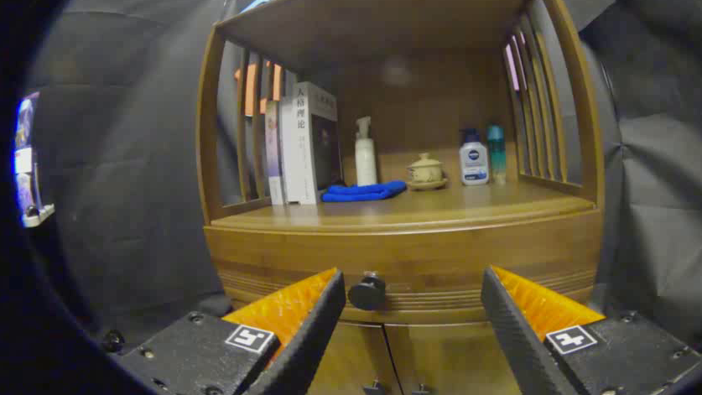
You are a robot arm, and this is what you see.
Q1. Pixel 369,258 — depth? Roughly is fine. Tell me briefly.
A1. 29 centimeters from the camera.

Q2. Pixel 388,355 — depth? Roughly is fine. Tell me briefly.
A2. 32 centimeters from the camera.

Q3. Pixel 566,168 — depth? Roughly is fine. Tell me briefly.
A3. 29 centimeters from the camera.

Q4. Pixel 338,179 — depth? Roughly is fine. Tell me briefly.
A4. 64 centimeters from the camera.

Q5. Pixel 206,147 — depth? Roughly is fine. Tell me briefly.
A5. 39 centimeters from the camera.

Q6. Pixel 566,38 — depth? Roughly is fine. Tell me briefly.
A6. 18 centimeters from the camera.

Q7. distance between pixel 566,38 and pixel 388,355? Roughly is fine. Answer in a sentence.
A7. It comes to 53 centimeters.

